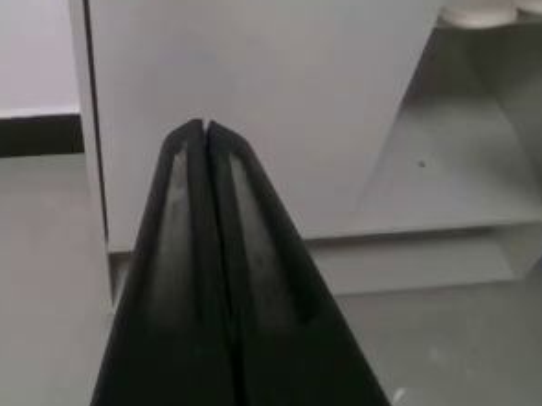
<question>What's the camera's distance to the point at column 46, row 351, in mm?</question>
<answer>around 605mm</answer>
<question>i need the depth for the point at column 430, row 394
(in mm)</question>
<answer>around 690mm</answer>
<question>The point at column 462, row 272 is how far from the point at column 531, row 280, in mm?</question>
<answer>around 88mm</answer>
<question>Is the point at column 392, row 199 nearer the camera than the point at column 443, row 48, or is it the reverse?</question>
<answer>the point at column 392, row 199</answer>
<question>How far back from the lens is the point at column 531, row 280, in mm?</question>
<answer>around 793mm</answer>
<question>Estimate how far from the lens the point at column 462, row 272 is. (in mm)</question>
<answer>around 771mm</answer>
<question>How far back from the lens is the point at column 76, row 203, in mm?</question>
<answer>around 697mm</answer>
